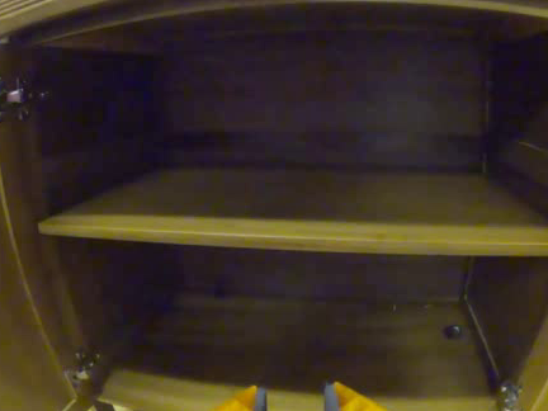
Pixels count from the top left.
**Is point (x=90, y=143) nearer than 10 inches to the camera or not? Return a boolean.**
False

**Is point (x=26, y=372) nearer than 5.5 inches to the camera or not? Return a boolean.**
False

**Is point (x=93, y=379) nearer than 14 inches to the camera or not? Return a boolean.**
False

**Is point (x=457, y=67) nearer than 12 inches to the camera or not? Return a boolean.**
False

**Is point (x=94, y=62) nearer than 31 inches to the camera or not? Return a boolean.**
True

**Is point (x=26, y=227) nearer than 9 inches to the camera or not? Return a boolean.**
False

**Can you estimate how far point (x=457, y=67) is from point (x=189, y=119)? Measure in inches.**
16.5 inches.

